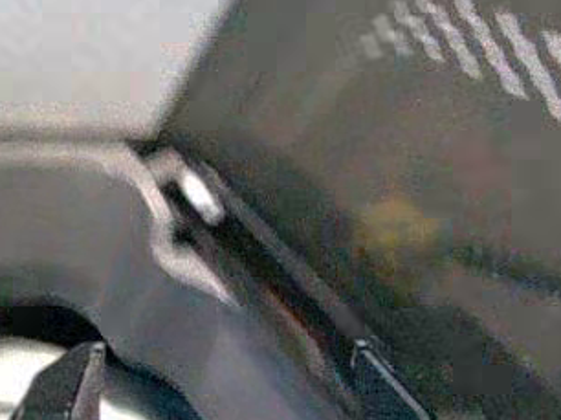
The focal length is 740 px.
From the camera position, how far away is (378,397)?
0.102 meters

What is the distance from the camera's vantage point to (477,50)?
0.963ft

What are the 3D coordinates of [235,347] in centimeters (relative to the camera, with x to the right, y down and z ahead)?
(-2.1, 6.3, 33.9)

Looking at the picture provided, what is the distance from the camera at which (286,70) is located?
34.5 cm

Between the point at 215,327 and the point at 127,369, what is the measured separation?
0.083 metres

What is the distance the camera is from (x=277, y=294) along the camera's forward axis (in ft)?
1.106

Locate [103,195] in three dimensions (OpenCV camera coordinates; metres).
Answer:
(-0.088, -0.007, 0.365)

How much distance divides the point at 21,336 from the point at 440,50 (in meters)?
0.255

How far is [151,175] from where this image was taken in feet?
1.219

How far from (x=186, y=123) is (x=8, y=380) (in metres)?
0.165

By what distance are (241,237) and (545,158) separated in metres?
0.137

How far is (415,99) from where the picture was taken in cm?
30.9

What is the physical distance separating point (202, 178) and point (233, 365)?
92 mm

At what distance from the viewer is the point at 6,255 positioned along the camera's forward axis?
14.03 inches

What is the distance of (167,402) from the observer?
0.396m

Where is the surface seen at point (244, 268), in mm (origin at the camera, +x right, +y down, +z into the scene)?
(-17, 28, 348)

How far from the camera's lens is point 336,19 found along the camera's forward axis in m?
0.328
